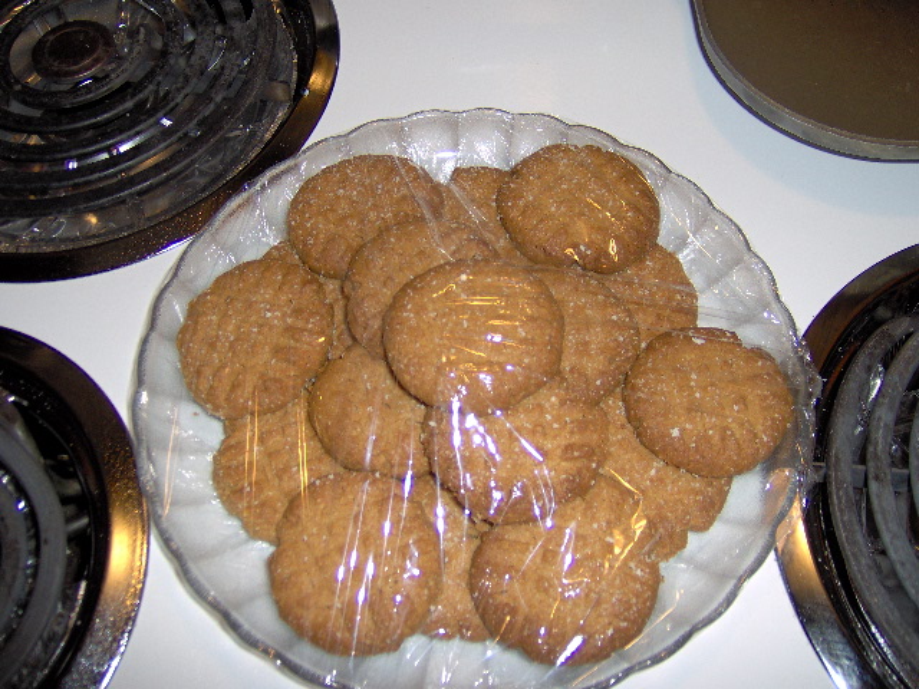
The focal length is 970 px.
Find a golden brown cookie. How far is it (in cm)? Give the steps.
Position in the image: (569, 579)
Opposite edges: (486, 625), (648, 536)
Span in the image = sqrt((648 - 486)**2 + (625 - 536)**2) = 185 px
Physical span ~ 7.0 cm
Distance from the camera = focal length * physical span / span in the image = 970 * 7.0 / 185 = 36.7 cm
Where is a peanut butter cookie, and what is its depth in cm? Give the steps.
Position in the image: (707, 401)
Opposite edges: (629, 373), (786, 429)
Span in the image = sqrt((786 - 629)**2 + (429 - 373)**2) = 167 px
Physical span ~ 6.7 cm
Distance from the camera = focal length * physical span / span in the image = 970 * 6.7 / 167 = 38.9 cm
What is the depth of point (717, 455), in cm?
38.2
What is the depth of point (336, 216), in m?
0.414
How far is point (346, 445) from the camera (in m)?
0.383
